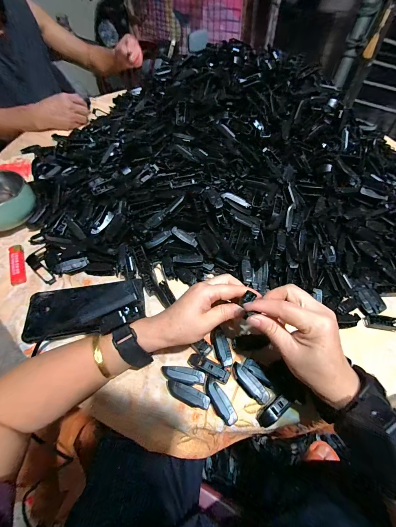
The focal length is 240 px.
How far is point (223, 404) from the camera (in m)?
0.279
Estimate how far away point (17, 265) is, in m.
0.393
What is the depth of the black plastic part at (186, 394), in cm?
29.1
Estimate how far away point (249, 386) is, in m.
0.291
